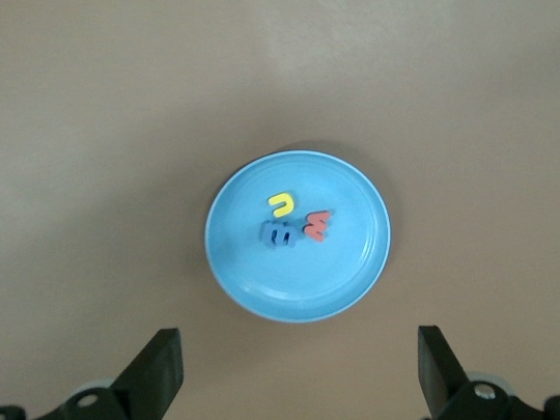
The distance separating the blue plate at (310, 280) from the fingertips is 30 centimetres.
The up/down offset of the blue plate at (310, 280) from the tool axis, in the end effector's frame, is 8 centimetres down.
